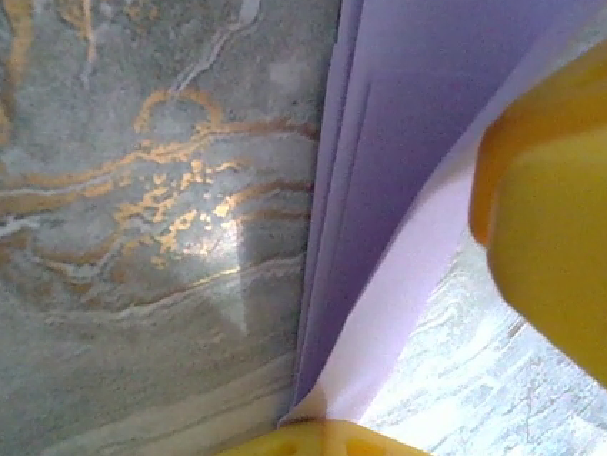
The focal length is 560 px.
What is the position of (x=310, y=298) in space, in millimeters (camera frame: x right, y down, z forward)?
(1, 10, 80)

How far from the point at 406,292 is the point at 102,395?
48 millimetres

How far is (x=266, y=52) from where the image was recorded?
6.5 cm

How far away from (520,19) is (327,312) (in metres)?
0.052

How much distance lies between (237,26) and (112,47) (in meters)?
0.014

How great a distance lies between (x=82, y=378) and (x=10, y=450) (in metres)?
0.011

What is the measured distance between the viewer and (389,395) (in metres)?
0.103

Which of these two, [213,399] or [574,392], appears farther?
[574,392]

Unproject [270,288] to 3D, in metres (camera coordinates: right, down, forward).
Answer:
(-0.004, 0.008, 0.077)

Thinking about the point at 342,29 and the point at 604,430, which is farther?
the point at 604,430

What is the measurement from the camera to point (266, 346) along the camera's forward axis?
0.263 ft

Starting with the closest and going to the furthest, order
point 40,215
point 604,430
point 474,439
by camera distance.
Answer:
point 40,215 → point 474,439 → point 604,430

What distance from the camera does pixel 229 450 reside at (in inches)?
3.11

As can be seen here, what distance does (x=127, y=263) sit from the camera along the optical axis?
6.3 centimetres

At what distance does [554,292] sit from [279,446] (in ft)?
0.154

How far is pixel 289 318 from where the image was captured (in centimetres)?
8.1

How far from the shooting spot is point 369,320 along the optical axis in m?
0.087

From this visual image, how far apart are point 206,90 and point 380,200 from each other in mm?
30

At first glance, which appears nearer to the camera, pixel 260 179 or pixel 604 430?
pixel 260 179

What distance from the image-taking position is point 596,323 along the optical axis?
0.155 feet

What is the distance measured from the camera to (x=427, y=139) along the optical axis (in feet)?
0.261

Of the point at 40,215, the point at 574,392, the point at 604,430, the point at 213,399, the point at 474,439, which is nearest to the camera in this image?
the point at 40,215

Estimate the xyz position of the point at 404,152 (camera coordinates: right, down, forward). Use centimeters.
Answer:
(1.4, -1.1, 7.9)
